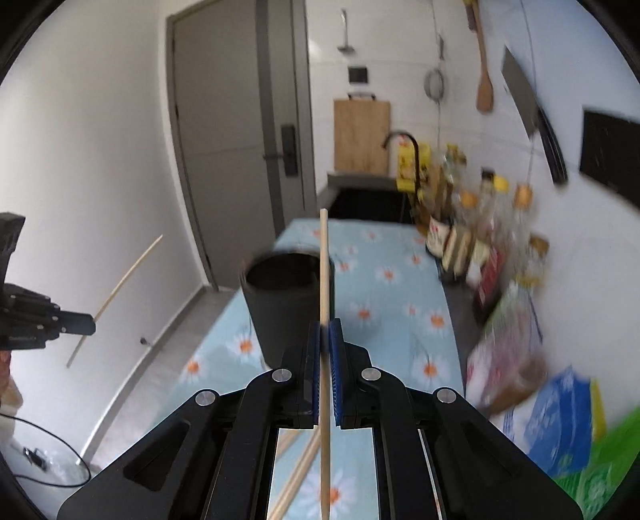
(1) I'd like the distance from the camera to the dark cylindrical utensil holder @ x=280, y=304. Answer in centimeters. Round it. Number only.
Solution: 23
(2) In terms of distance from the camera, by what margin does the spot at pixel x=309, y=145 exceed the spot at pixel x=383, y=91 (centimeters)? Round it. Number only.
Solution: 24
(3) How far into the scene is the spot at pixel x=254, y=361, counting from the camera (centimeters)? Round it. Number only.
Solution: 35
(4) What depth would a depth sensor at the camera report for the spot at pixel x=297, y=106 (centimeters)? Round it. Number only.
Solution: 102
